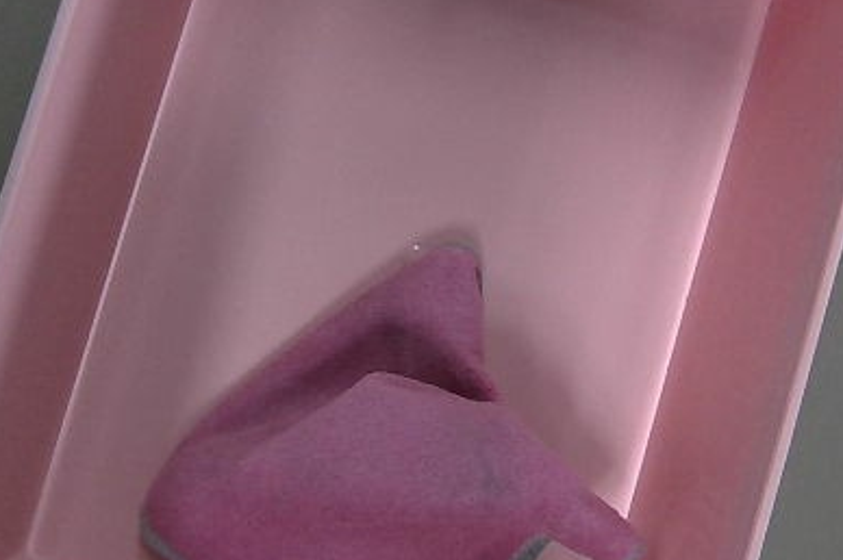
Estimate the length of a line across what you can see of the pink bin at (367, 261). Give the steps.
Actual size ≈ 24.4 cm
Edge pixels: (14, 167), (801, 377)
Apparent size = √((801 − 14)² + (377 − 167)²) = 815 px
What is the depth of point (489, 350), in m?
0.402
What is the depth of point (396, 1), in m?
0.401
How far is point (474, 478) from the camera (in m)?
0.339
